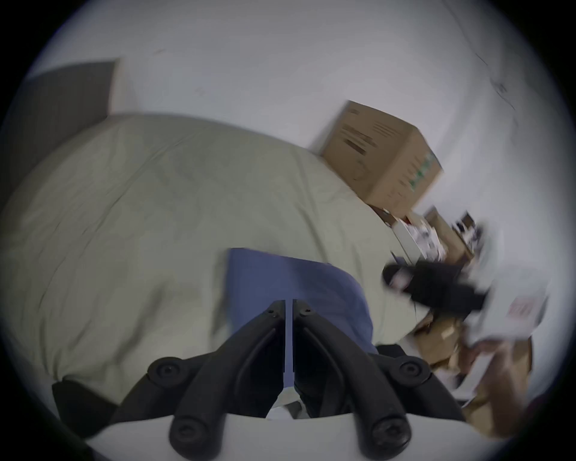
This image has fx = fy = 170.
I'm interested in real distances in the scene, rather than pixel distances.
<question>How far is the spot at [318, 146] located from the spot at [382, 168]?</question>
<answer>Estimated: 577 mm.</answer>
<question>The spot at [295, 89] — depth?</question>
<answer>813 mm or so.</answer>
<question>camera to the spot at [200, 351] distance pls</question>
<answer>About 143 mm.</answer>
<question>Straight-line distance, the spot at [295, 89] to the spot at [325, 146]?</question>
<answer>~486 mm</answer>
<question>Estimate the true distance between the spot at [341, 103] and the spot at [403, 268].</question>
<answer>I get 1233 mm.</answer>
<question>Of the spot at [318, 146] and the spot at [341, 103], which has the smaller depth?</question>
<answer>It's the spot at [341, 103].</answer>
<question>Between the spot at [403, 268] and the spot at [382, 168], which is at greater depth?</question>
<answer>The spot at [382, 168], it's more distant.</answer>
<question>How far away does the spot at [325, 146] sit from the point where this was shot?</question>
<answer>Close to 1173 mm.</answer>
